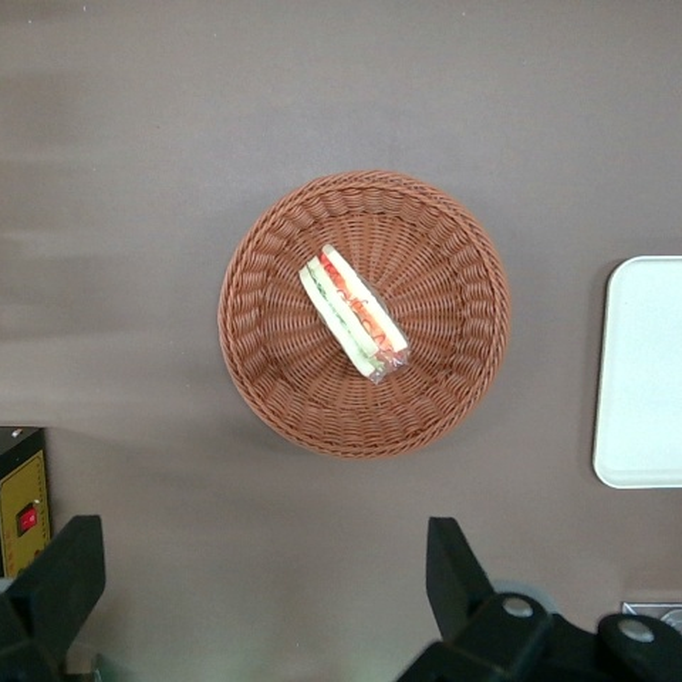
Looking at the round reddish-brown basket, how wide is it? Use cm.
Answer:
29.4 cm.
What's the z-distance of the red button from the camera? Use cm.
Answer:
59.3 cm.
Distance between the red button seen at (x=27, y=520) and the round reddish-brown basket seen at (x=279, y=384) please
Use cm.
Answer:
30.9 cm.
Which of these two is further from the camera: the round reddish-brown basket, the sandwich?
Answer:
The round reddish-brown basket.
